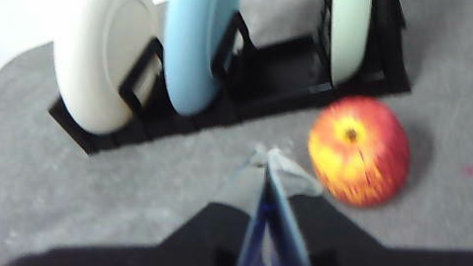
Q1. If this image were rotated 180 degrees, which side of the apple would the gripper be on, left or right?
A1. Right.

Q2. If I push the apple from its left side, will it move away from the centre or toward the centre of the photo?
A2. Away from the centre.

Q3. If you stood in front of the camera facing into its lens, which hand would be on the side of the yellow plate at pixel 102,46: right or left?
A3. Right.

